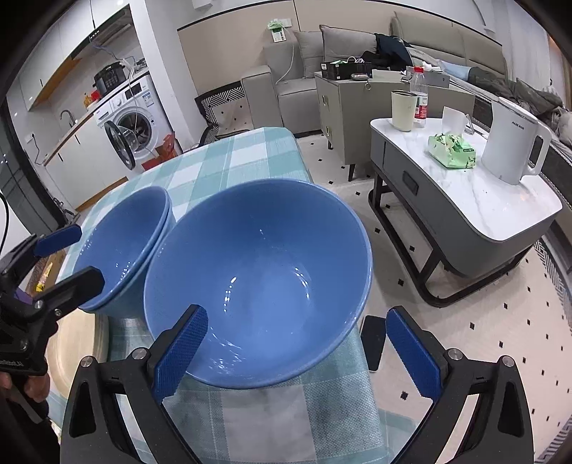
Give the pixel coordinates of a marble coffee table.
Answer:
[501, 213]

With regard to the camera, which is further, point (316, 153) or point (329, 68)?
point (316, 153)

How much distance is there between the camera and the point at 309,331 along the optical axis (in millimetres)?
162

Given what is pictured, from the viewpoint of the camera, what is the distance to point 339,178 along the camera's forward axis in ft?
3.387

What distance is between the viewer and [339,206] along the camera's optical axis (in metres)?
0.157

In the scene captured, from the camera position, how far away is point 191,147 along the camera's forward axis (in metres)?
1.501

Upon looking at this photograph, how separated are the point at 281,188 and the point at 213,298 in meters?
0.116

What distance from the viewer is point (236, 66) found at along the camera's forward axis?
1403 mm

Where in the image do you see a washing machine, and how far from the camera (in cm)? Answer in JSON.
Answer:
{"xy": [139, 121], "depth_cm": 114.3}

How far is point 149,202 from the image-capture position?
0.231 m

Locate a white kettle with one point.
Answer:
(511, 142)

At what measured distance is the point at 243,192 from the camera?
0.642ft

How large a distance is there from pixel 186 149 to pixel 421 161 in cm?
169.9

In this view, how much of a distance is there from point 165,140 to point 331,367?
1.611m

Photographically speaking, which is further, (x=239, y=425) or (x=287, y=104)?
(x=287, y=104)

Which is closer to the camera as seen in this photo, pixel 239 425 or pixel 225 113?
pixel 239 425

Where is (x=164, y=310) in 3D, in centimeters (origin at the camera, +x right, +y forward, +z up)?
(-9.8, 13.7, -4.7)

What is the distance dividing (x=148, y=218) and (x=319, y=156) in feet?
3.681

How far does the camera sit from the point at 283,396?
0.153 meters

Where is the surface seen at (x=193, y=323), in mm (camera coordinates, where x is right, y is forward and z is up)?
(-52, 96, -39)
